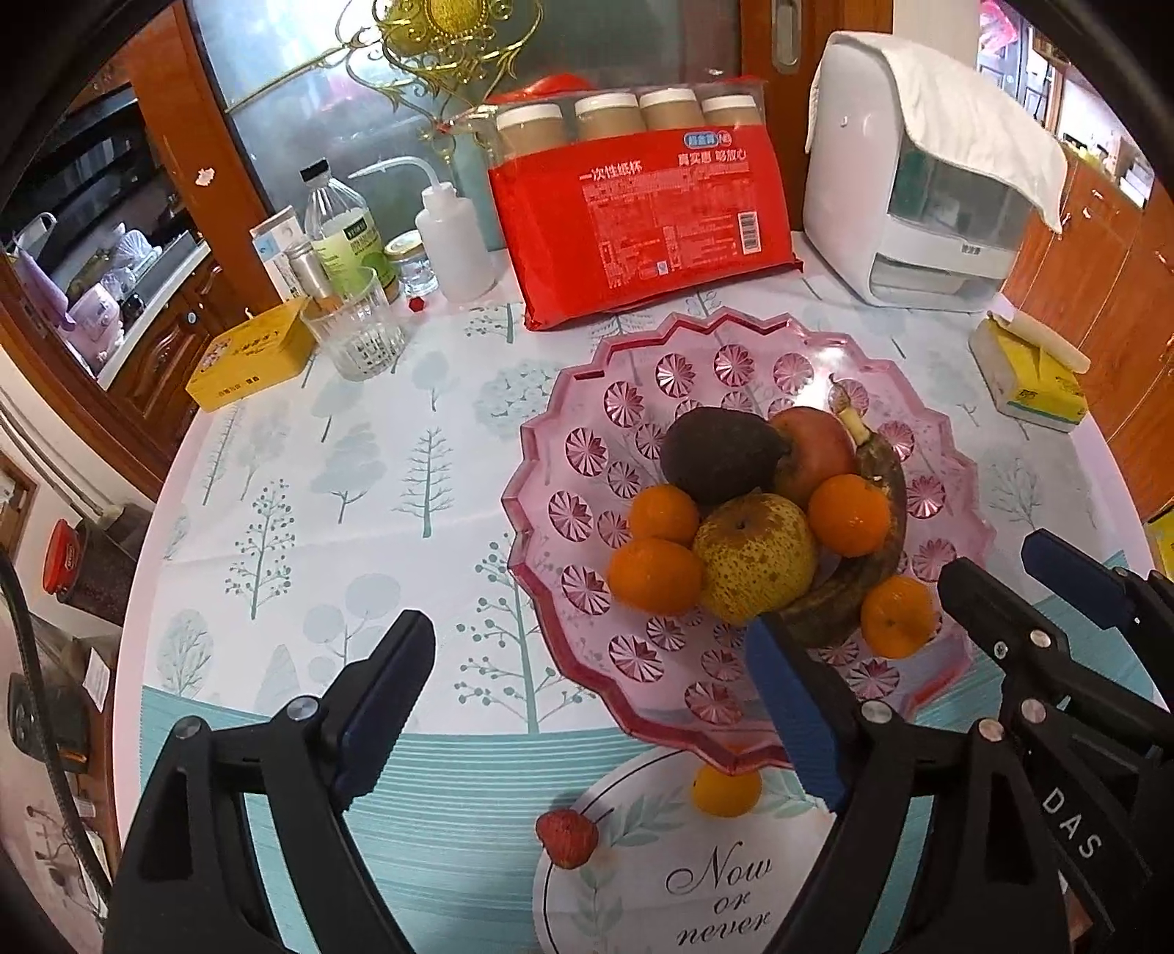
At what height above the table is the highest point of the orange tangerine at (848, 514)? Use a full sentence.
The top of the orange tangerine at (848, 514) is 77 mm above the table.
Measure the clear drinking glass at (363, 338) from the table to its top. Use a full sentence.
The clear drinking glass at (363, 338) stands 77 mm high.
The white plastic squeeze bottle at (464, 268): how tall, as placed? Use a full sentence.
The white plastic squeeze bottle at (464, 268) stands 123 mm high.
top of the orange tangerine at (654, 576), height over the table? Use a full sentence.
The top of the orange tangerine at (654, 576) is 64 mm above the table.
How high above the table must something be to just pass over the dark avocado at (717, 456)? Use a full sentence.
The top of the dark avocado at (717, 456) is 74 mm above the table.
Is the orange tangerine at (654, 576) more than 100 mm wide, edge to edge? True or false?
false
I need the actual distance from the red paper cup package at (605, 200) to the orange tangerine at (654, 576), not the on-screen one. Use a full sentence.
The real-world distance between the red paper cup package at (605, 200) and the orange tangerine at (654, 576) is approximately 292 mm.
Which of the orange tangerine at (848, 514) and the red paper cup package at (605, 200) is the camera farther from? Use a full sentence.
From the camera's viewpoint, the farther of the orange tangerine at (848, 514) and the red paper cup package at (605, 200) is the red paper cup package.
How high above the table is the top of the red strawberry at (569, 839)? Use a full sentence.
Measured up from the table, the highest point of the red strawberry at (569, 839) is at 29 mm.
